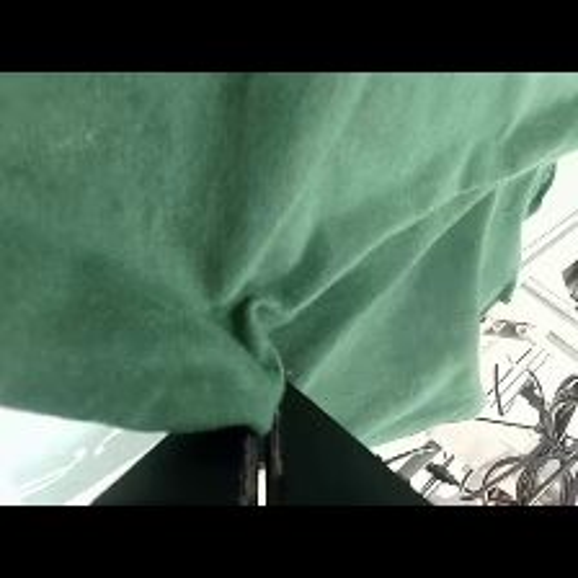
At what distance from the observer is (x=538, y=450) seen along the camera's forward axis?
379mm

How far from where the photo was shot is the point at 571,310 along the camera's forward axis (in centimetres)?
35.4

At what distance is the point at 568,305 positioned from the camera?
1.169 feet

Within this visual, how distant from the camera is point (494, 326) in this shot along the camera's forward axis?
345 millimetres

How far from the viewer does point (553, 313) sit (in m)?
0.35

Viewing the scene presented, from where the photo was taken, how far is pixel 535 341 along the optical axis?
0.34 meters

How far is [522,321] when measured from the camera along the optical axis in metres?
0.35

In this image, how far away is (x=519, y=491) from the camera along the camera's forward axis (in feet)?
1.28
